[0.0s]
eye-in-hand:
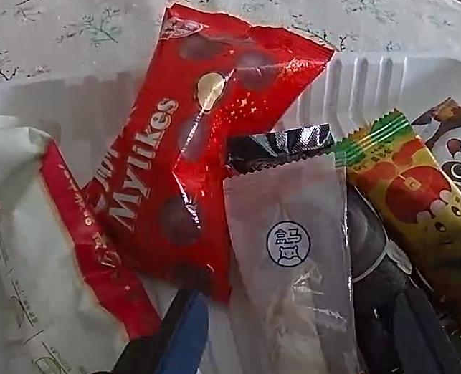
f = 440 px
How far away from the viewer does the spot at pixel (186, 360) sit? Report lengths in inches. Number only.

4.0

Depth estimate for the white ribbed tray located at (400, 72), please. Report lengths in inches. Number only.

8.8

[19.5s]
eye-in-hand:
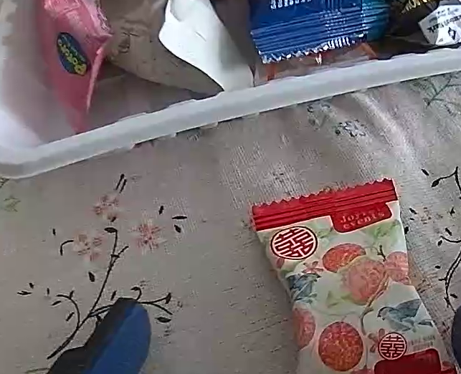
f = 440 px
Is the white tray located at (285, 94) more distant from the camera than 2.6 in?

yes

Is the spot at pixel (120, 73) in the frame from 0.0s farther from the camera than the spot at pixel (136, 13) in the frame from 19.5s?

yes

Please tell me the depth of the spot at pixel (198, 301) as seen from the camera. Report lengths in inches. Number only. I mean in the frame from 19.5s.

5.2

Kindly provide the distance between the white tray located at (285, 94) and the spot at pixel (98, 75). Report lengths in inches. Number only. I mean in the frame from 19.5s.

3.2

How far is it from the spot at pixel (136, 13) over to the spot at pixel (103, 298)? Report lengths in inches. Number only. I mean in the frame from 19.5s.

4.0

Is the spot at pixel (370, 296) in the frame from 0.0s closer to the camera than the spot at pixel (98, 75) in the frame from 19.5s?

yes

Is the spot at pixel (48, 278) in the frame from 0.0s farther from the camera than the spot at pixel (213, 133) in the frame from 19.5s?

no

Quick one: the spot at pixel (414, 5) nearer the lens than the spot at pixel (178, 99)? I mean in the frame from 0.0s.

no

